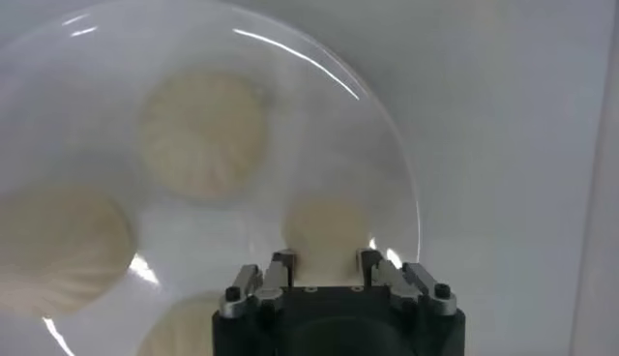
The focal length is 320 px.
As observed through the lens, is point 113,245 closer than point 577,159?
Yes

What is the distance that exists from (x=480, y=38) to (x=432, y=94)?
62 mm

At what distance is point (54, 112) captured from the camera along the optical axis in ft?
0.734

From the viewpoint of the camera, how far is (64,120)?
8.92 inches

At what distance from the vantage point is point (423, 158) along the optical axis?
0.823 feet

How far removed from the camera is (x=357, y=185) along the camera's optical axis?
25.3cm

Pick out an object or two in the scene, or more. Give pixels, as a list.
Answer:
- rearmost bun [327,227]

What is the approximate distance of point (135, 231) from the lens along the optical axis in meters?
0.234

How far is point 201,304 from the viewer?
245 mm

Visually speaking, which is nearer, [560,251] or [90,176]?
[90,176]

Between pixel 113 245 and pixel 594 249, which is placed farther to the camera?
pixel 594 249

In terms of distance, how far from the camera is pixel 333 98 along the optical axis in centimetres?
22.5

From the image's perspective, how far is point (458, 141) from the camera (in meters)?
0.256

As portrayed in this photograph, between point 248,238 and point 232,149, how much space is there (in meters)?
0.073

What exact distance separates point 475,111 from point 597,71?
0.125 m

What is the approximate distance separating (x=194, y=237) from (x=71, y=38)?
0.150 m

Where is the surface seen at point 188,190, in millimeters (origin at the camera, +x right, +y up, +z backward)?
(-93, -6, -239)

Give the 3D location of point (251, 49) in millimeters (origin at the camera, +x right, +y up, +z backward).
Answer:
(-41, 88, -213)
